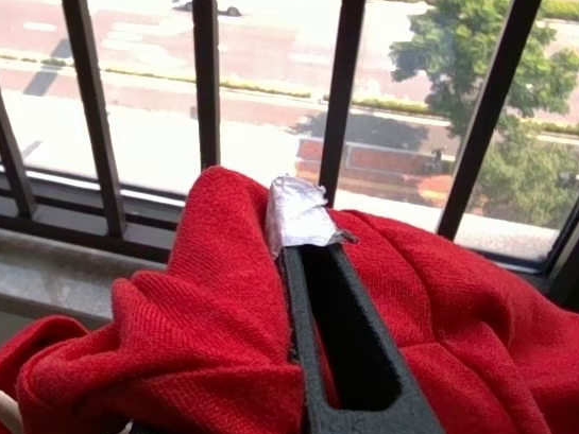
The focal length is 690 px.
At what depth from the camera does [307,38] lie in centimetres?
66.7

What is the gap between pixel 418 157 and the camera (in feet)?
2.49

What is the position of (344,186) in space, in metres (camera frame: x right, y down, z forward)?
(0.061, -0.036, 0.817)

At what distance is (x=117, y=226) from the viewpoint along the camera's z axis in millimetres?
852

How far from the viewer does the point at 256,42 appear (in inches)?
26.73

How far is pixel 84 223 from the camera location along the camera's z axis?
86.9cm

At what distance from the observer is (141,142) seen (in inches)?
32.63

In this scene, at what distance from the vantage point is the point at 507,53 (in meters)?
0.62

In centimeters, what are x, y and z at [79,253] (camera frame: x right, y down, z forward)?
(-28.7, 4.9, 90.9)

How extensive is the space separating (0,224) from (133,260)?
0.609 feet

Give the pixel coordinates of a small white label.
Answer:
(297, 215)

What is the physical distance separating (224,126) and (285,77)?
0.10m

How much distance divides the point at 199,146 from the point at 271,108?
107 mm

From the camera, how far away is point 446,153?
2.459ft
